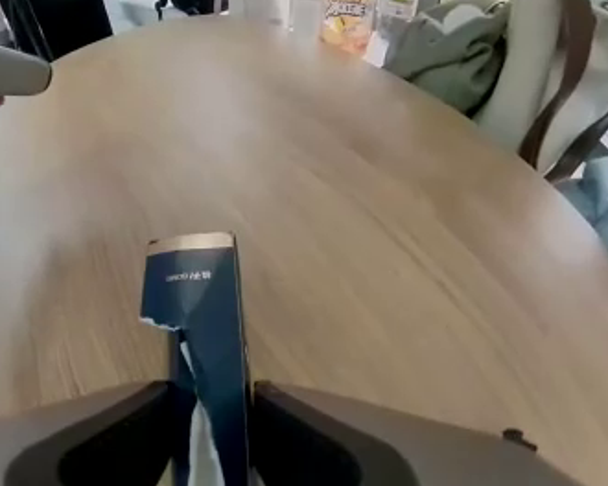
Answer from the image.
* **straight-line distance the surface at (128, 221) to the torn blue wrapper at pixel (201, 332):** 4.9 inches
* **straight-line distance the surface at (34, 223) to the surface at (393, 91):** 15.2 inches
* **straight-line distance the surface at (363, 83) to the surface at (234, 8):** 15.9 inches
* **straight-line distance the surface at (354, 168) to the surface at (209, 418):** 7.8 inches
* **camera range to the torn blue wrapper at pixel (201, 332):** 3.7 inches
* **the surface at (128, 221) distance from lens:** 6.6 inches
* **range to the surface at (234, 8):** 19.0 inches
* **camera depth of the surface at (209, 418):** 3.3 inches
